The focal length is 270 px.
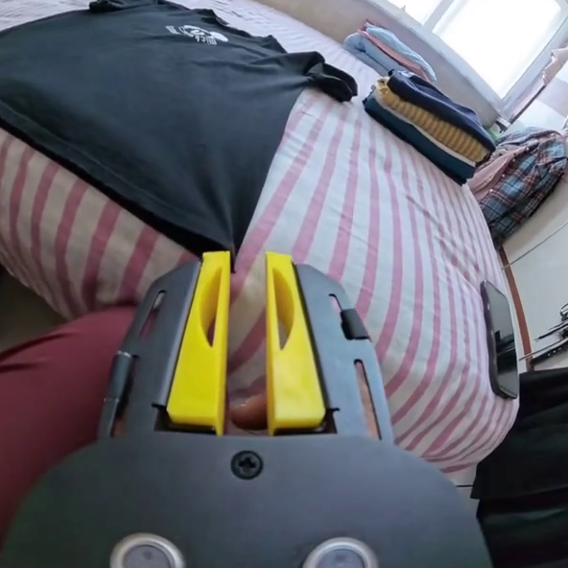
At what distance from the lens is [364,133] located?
1.483 ft

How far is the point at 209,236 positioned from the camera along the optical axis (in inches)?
7.12

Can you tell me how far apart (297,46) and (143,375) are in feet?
3.25

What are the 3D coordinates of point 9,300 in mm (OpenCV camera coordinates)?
(-690, 64, 455)

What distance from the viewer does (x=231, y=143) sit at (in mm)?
242

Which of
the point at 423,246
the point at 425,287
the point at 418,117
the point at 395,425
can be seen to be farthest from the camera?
the point at 418,117

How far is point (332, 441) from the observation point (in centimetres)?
5.3

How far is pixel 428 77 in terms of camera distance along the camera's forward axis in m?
1.03

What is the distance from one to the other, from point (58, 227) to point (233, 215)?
0.471 ft

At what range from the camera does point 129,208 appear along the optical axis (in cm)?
16.5

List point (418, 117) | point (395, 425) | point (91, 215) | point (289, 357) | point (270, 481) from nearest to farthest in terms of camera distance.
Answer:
point (270, 481), point (289, 357), point (91, 215), point (395, 425), point (418, 117)

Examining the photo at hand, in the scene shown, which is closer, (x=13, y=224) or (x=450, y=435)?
(x=13, y=224)

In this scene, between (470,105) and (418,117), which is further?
(470,105)

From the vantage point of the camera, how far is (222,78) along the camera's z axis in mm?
306

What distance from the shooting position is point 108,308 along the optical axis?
0.19 metres

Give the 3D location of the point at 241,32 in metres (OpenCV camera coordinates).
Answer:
(-0.087, -0.626, 0.484)

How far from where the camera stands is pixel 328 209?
0.26m

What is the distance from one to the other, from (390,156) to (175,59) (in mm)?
404

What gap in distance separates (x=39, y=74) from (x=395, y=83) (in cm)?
66.7

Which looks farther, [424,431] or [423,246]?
[423,246]

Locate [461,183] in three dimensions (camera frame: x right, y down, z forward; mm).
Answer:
(474, -248, 601)

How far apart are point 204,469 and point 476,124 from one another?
796 mm

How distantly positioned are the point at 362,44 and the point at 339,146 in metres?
1.21
